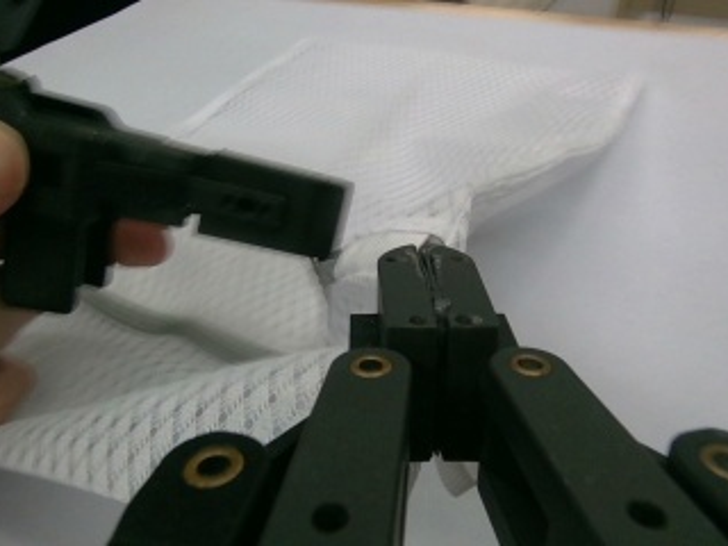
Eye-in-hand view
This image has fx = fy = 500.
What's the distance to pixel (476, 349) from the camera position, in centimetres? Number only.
7.9
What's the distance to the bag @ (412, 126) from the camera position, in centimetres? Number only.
32.7
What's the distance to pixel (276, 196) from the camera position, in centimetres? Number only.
13.5
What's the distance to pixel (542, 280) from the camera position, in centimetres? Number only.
21.8
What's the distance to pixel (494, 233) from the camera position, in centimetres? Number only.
24.5
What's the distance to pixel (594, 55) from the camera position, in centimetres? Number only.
36.9
